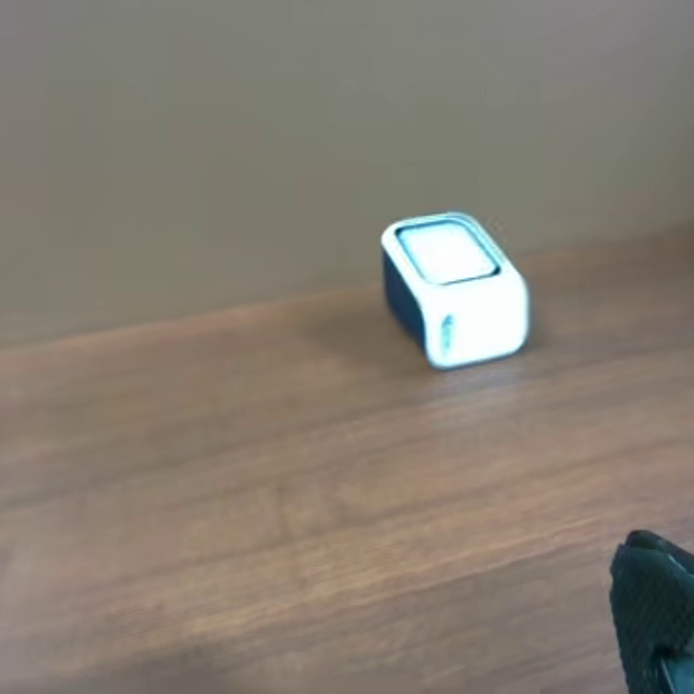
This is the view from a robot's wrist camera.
[request] Depth reading at the small box at (x=453, y=282)?
[1] 29.3 cm
[2] 49.1 cm
[reply] [2]
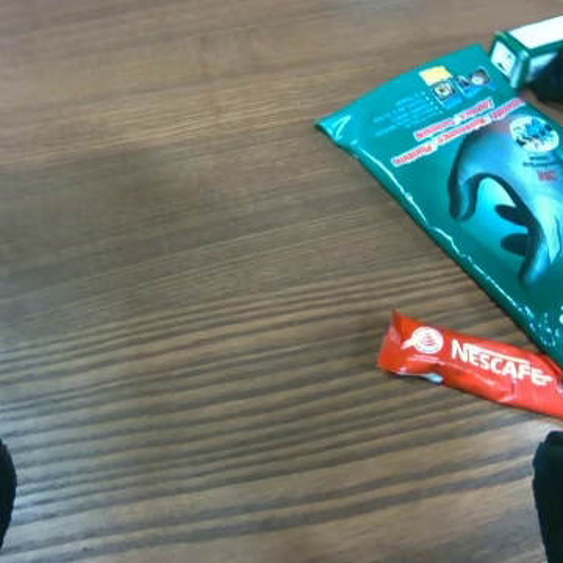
[request] Depth reading at the red sachet?
[1] 117.6 cm
[2] 258.1 cm
[3] 53.5 cm
[4] 24.4 cm
[reply] [4]
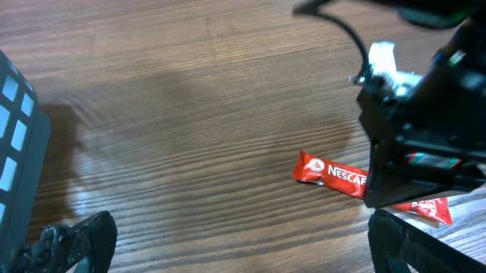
[request] Depth reading at the red sachet at (x=331, y=174)?
[1] 15.9 cm
[2] 37.4 cm
[3] 24.3 cm
[reply] [3]
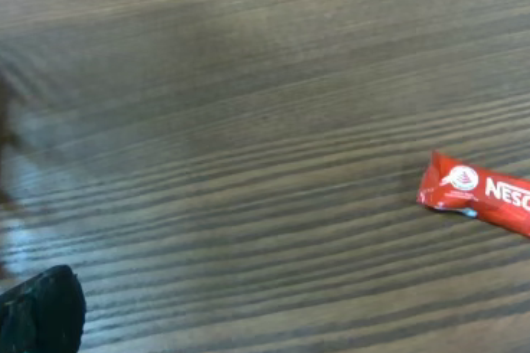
[request] Depth reading at the red sachet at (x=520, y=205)?
[1] 52.4 cm
[2] 24.4 cm
[3] 11.4 cm
[reply] [2]
